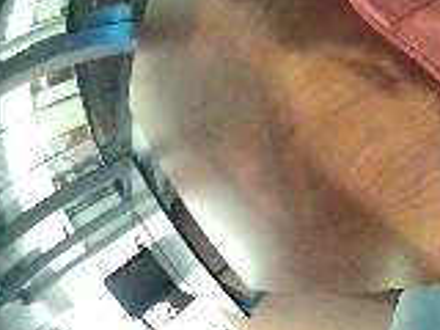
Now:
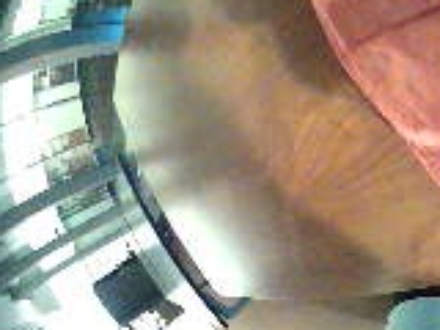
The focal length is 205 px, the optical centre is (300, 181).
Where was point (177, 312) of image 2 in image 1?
[188, 300]
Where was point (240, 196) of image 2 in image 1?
[286, 203]
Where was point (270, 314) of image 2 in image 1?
[283, 297]
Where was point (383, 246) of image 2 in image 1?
[421, 247]
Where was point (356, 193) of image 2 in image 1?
[402, 206]
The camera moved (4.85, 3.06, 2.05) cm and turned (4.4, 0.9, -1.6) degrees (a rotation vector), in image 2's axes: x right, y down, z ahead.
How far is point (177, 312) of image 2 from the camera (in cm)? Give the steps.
Same point in image 1: (188, 300)
Lens distortion: too large to triangulate
Depth ≈ 502.6 cm
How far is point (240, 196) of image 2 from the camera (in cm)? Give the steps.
Same point in image 1: (286, 203)
Lens distortion: small
Corrected for the turn = (286, 203) rotated by (-4.4, -0.9, 1.6) degrees = (282, 219)
Parallax in x = 282 - 240 = 42 px
Pixels from centre = 282 - 300 = -18 px
Depth = (focal length * move right - pixels from centre * move ahead) / parallax = (205 * 4.85 - (-18) * 2.05) / 42 = (994.25 - (-36.9)) / 42 = 1031.15 / 42 = 24.6 cm
